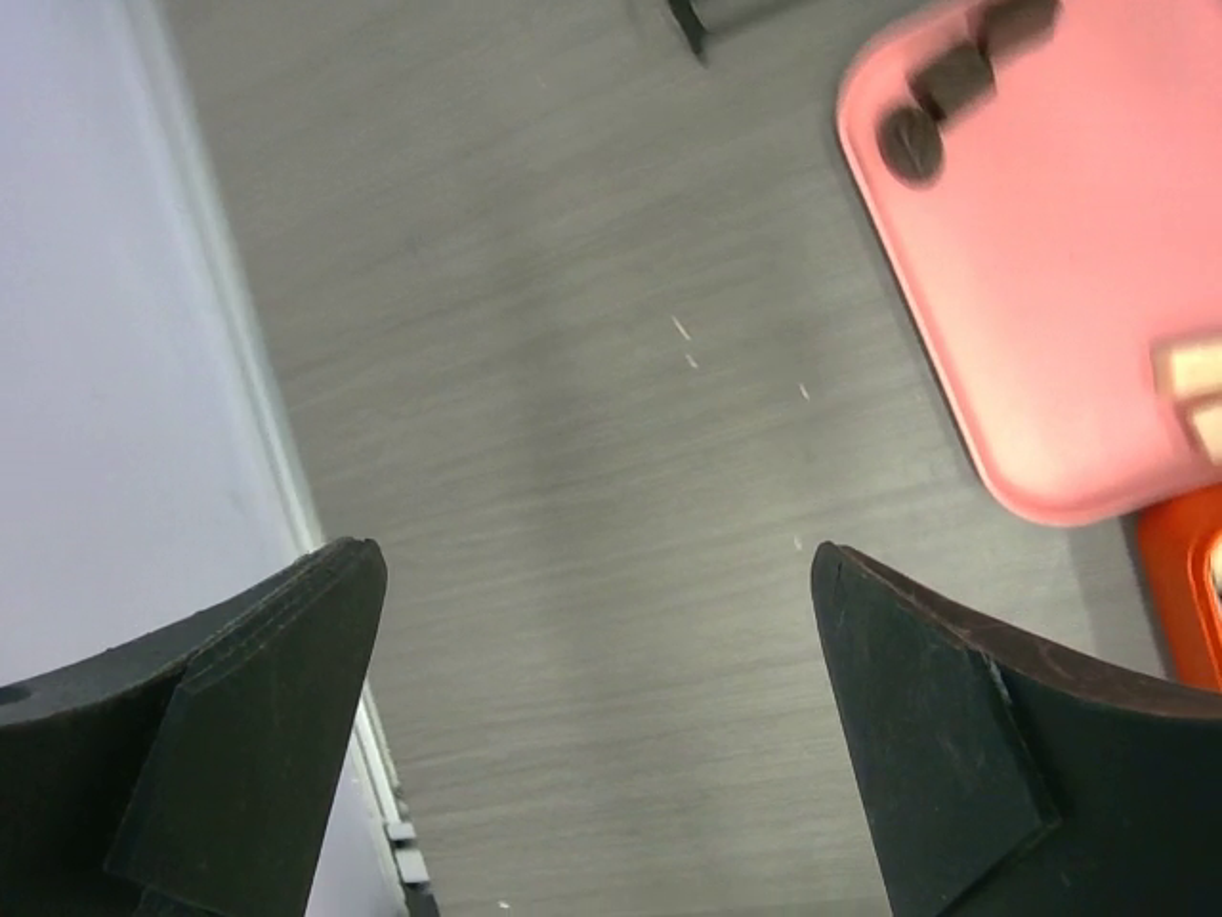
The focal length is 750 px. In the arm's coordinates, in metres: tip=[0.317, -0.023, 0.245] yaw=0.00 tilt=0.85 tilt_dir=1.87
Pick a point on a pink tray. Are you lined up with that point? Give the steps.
Pink tray: at (1058, 249)
Where the gripper would land if lowered vertically: (748, 465)
Offset right in the picture ≈ 0.130 m
Offset up in the picture ≈ 0.095 m
Picture right, in the arm's axes = (cos(yaw), sin(yaw)) = (cos(0.00), sin(0.00)) = (1.000, 0.000)
Picture up, in the arm's axes = (-sin(yaw), cos(yaw)) = (0.000, 1.000)
Move = offset right · picture right + offset up · picture up = 0.130 · (1.000, 0.000) + 0.095 · (0.000, 1.000) = (0.130, 0.095) m
New position = tip + move = (0.317, -0.023) + (0.130, 0.095) = (0.447, 0.072) m
Length of the move = √(0.130² + 0.095²) = 0.161 m
Lined up (within 0.02 m)? 0.161 ≥ 0.02, so no
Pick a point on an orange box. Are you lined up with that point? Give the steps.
Orange box: at (1177, 530)
Where the gripper would land if lowered vertically: (748, 465)
Offset right in the picture ≈ 0.168 m
Offset up in the picture ≈ -0.018 m
Picture right, in the arm's axes = (cos(yaw), sin(yaw)) = (cos(0.00), sin(0.00)) = (1.000, 0.000)
Picture up, in the arm's axes = (-sin(yaw), cos(yaw)) = (0.000, 1.000)
Move = offset right · picture right + offset up · picture up = 0.168 · (1.000, 0.000) + (-0.018) · (0.000, 1.000) = (0.168, -0.018) m
New position = tip + move = (0.317, -0.023) + (0.168, -0.018) = (0.485, -0.041) m
Length of the move = √(0.168² + (-0.018)²) = 0.169 m
Lined up (within 0.02 m)? 0.169 ≥ 0.02, so no
